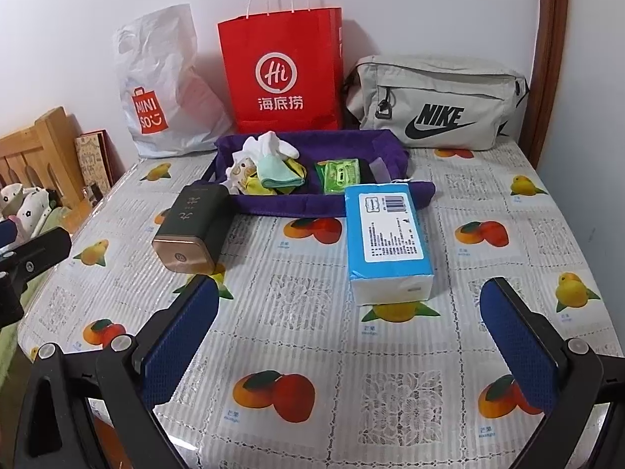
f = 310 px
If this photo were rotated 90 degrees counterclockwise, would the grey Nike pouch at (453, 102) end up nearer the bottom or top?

top

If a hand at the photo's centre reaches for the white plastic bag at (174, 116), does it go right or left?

left

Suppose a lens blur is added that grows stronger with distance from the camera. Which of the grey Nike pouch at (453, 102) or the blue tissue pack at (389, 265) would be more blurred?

the grey Nike pouch

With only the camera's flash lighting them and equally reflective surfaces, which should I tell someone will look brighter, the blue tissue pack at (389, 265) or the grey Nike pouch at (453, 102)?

the blue tissue pack

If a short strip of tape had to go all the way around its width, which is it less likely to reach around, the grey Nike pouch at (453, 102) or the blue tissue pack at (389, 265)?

the grey Nike pouch

